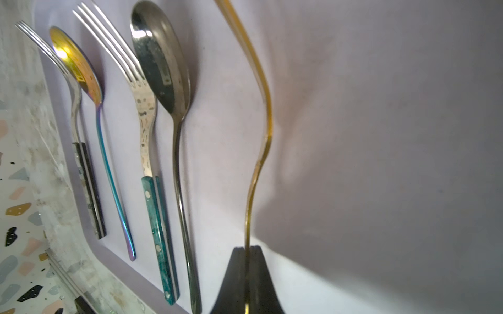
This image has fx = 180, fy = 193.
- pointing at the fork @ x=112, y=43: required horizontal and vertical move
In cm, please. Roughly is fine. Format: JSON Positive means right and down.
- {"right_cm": -10, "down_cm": -10}
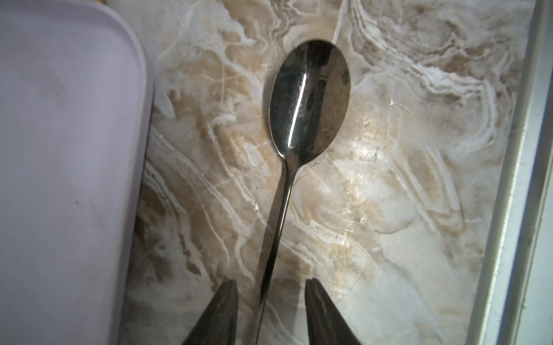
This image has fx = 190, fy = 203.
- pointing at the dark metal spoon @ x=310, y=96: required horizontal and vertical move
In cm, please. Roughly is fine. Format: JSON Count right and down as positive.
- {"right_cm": 2, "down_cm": -8}
